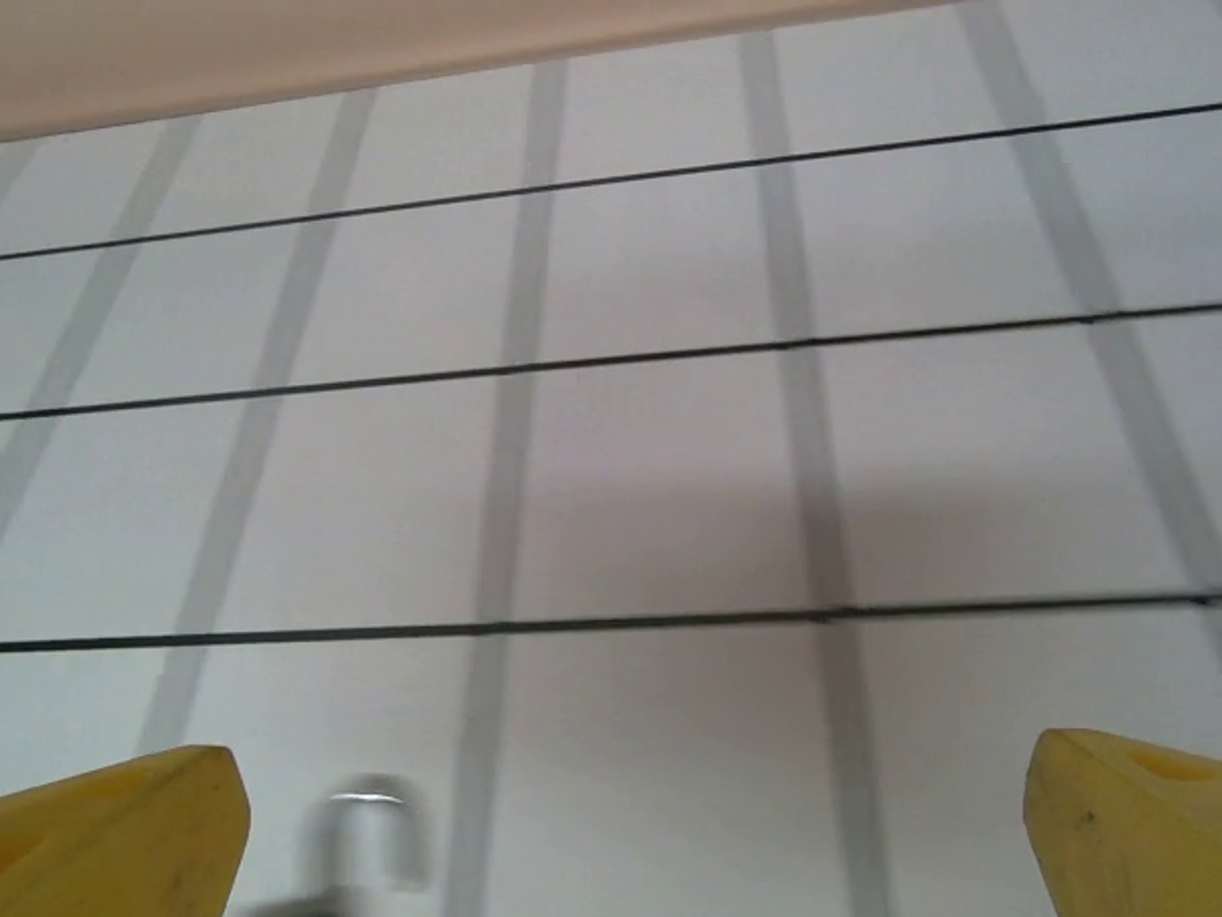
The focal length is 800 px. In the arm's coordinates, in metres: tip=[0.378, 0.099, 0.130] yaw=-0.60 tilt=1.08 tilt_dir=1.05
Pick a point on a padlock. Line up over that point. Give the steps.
Padlock: pixel (354, 865)
Where the gripper would land: (702, 911)
Error right in the picture ≈ -0.090 m
Error up in the picture ≈ 0.013 m
Picture right, in the arm's axes = (cos(yaw), sin(yaw)) = (cos(-0.60), sin(-0.60)) = (0.825, -0.565)
Picture up, in the arm's axes = (-sin(yaw), cos(yaw)) = (0.565, 0.825)
Move = error right × picture right + error up × picture up = -0.090 × (0.825, -0.565) + 0.013 × (0.565, 0.825) = (-0.067, 0.062) m
New position = tip + move = (0.378, 0.099) + (-0.067, 0.062) = (0.311, 0.161) m
Length of the move = √((-0.067)² + 0.062²) = 0.091 m
Already lined up (within 0.02 m)? 0.091 ≥ 0.02, so no
